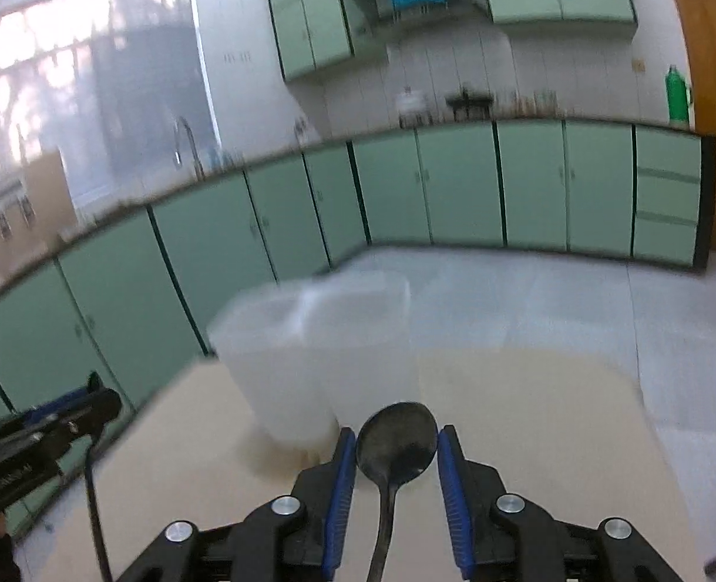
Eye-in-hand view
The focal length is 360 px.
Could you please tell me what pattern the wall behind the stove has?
A grid of tiles
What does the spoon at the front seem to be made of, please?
Dark metal
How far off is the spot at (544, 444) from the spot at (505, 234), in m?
1.84
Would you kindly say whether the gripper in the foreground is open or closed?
Partly open, around the spoon
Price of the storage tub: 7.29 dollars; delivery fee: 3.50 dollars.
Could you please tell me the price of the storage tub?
The storage tub costs 7.29 dollars.
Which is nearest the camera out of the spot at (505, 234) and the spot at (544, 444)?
spot at (544, 444)
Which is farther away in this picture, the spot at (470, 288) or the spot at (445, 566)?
spot at (470, 288)
